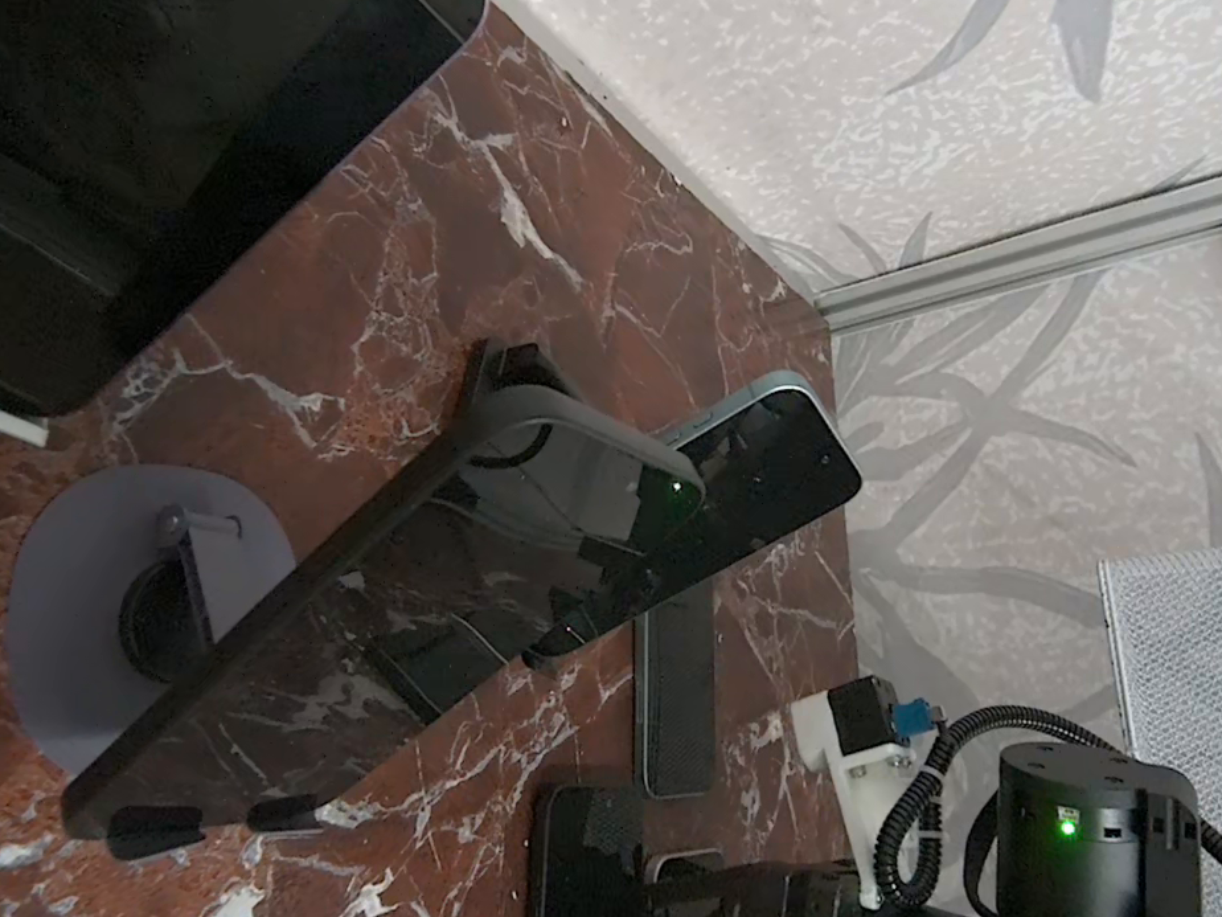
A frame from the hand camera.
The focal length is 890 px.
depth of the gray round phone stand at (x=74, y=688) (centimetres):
22.8
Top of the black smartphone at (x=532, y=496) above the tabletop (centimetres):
16.0
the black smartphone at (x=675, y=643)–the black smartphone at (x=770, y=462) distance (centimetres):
19.7
